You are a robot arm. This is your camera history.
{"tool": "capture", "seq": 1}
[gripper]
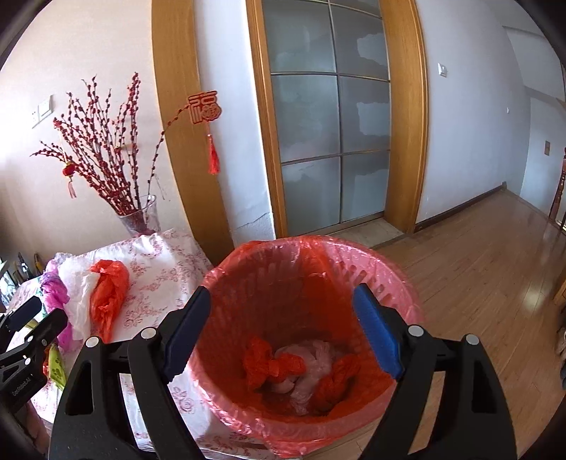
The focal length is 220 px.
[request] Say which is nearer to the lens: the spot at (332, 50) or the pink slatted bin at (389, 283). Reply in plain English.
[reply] It looks like the pink slatted bin at (389, 283) is nearer.
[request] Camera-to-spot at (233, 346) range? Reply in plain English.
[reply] Close to 28.8cm.
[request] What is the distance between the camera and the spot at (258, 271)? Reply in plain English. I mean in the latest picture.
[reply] I'd say 32.6cm.
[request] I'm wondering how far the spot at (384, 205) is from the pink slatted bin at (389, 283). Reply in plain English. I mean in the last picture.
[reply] ~149.8cm
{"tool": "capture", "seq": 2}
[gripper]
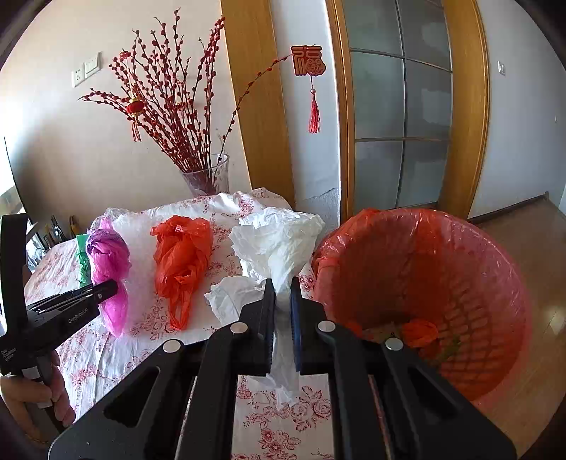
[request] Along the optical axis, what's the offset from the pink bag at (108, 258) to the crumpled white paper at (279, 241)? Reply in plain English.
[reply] Roughly -5.9cm.
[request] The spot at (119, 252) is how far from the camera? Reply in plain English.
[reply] Around 20.9cm.
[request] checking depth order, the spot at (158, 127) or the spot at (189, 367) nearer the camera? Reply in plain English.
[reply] The spot at (189, 367).
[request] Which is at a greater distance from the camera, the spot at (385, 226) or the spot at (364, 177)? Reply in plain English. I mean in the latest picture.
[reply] The spot at (364, 177) is further.
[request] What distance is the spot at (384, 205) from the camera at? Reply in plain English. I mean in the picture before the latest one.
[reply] The camera is 157.8cm from the spot at (384, 205).
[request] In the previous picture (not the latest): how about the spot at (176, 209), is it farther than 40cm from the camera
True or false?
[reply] True.
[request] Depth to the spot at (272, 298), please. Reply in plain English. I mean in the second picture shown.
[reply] 10.3cm or so.
